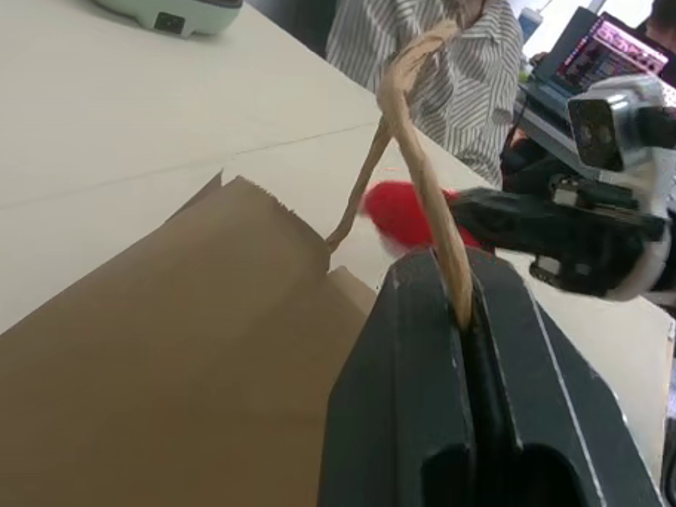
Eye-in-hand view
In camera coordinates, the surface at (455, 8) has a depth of 39.7 inches.
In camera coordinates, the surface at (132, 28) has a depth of 22.9 inches.
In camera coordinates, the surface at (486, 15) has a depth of 41.5 inches.
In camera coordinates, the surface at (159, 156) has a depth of 17.2 inches.
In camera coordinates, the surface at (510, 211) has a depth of 11.8 inches.
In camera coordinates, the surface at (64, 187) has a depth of 14.4 inches.
